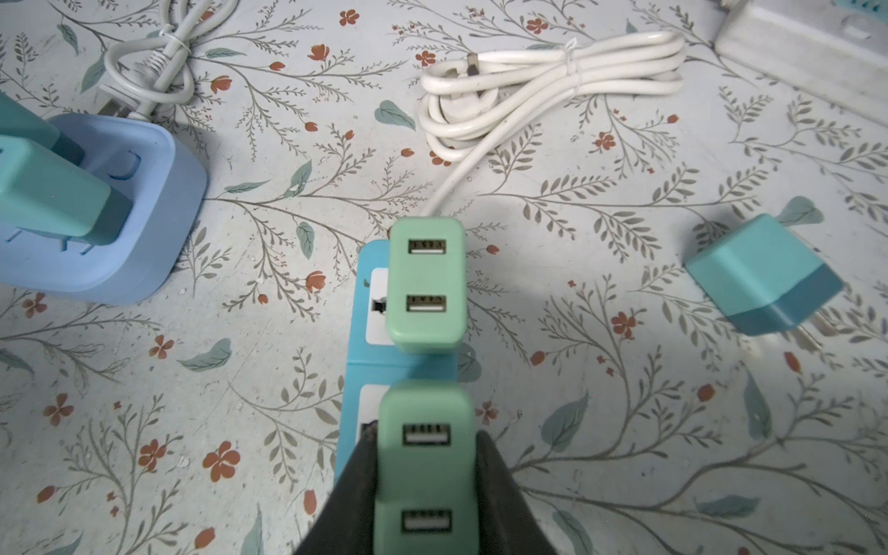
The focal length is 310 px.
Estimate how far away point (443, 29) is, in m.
0.24
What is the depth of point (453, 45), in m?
0.23
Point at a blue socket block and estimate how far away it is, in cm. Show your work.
Position in the image: (380, 365)
Edges: (347, 358), (456, 370)
Apparent size = sqrt((456 - 347)^2 + (370 - 358)^2) = 110 px
Real size ≈ 4.8 cm
Depth = focal length * real size / apparent size = 310 * 4.8 / 110 = 13.5 cm
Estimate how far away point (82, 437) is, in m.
0.16
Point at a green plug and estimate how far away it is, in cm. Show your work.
Position in the image: (427, 500)
Edges: (378, 467), (474, 467)
Apparent size = 474 - 378 = 96 px
Real size ≈ 2.4 cm
Depth = focal length * real size / apparent size = 310 * 2.4 / 96 = 7.8 cm
